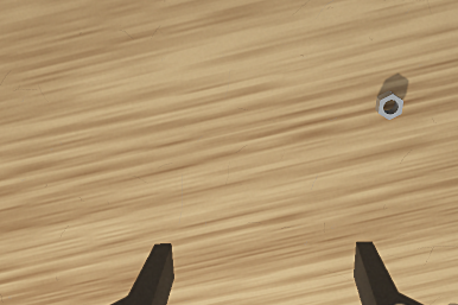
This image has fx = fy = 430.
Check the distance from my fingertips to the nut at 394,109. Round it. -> 7 inches.
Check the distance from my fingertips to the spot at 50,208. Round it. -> 9 inches.
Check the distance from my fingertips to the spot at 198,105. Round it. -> 6 inches.
